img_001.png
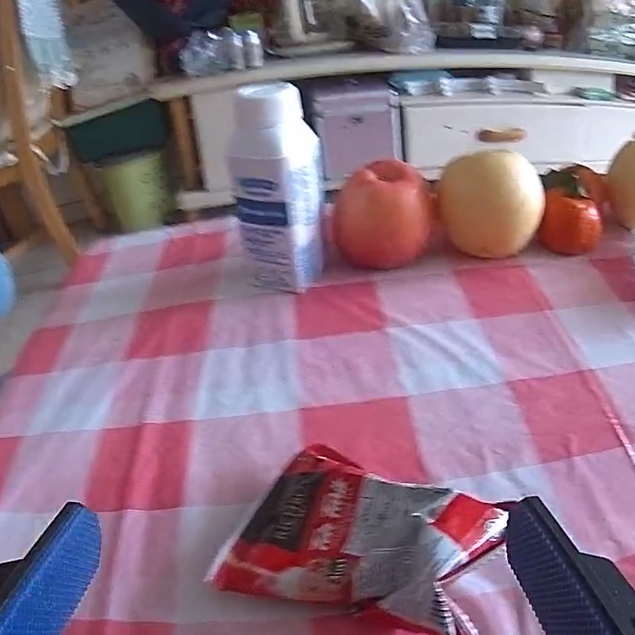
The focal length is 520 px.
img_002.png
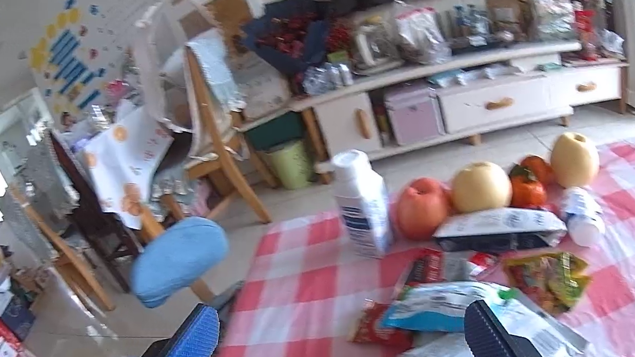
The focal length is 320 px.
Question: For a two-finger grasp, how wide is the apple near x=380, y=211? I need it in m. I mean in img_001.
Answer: 0.069

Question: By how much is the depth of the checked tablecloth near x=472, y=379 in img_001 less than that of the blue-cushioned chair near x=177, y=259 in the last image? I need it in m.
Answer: 0.375

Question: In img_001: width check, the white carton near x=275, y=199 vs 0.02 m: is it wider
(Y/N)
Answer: Y

